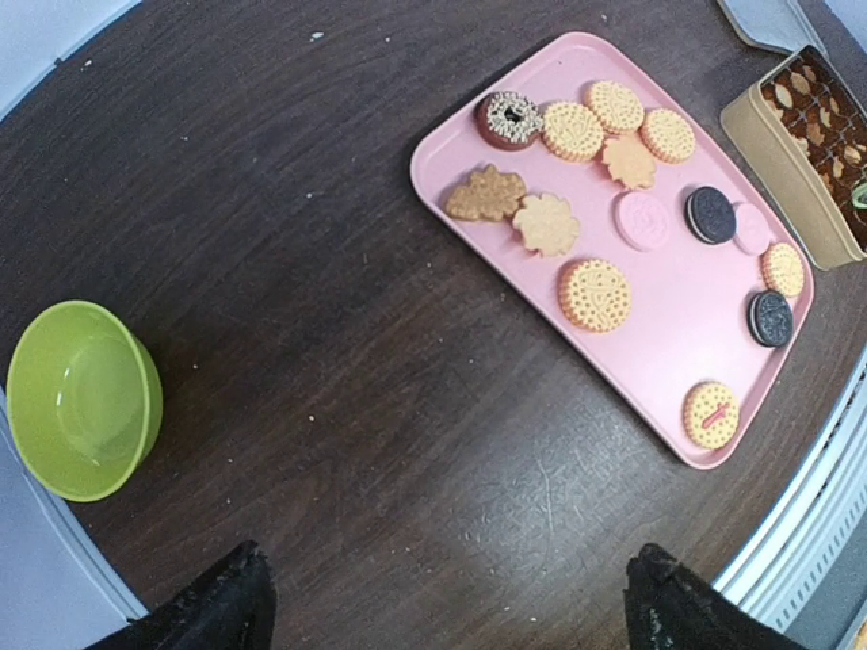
> left shift needed to align gripper with the lime-green bowl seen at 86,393?
yes
> How far laterally do the gripper fingers have to travel to be aligned with the pink tray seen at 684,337 (mm)? Tell me briefly.
Approximately 168mm to the right.
> Teleop check — nudging the hand 400mm forward, would it still be short of the pink tray?
no
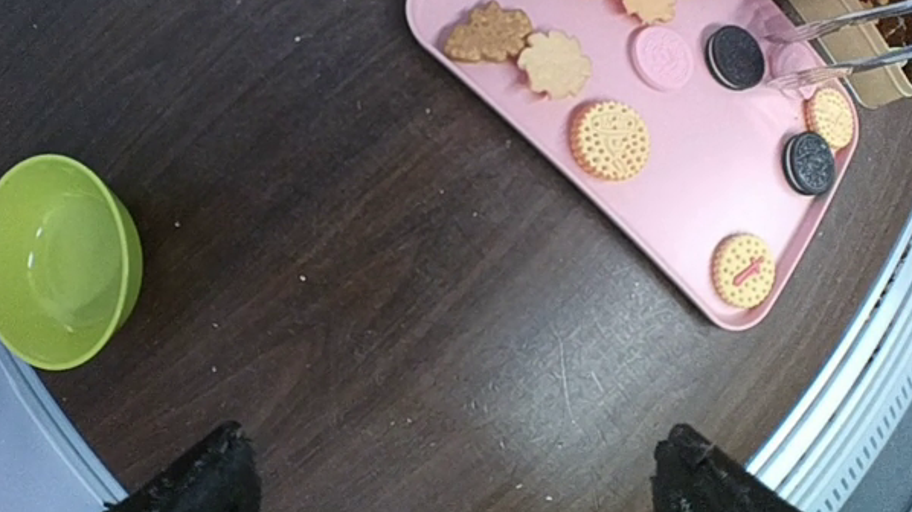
> left shift needed to align gripper with the lime-green bowl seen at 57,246?
yes
> How far laterally do the gripper fingers have to travel to be aligned with the pink tray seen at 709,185 (mm)? Tell me briefly.
Approximately 164mm to the right.
> Teleop check — nudging the hand 140mm forward, would it still be short of the pink tray?
yes
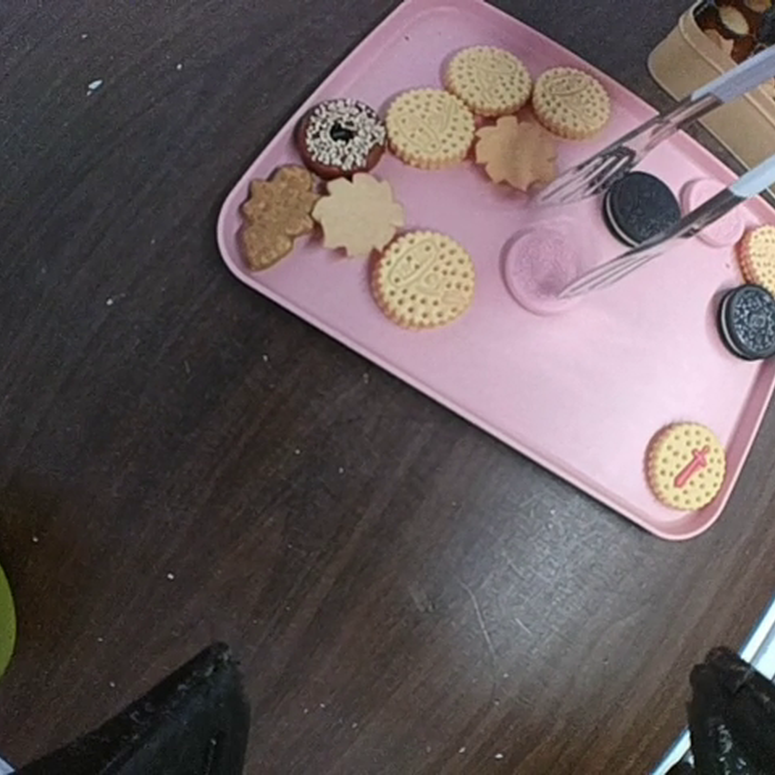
> left shift needed to align gripper with the black disc seen at 640,205?
no
> How far laterally do the gripper fingers have to travel to be aligned with the pink tray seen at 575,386 (mm)? Tell me briefly.
Approximately 54mm to the right.
> Teleop check — nudging the hand 90mm forward, would it still be short of the pink tray?
yes
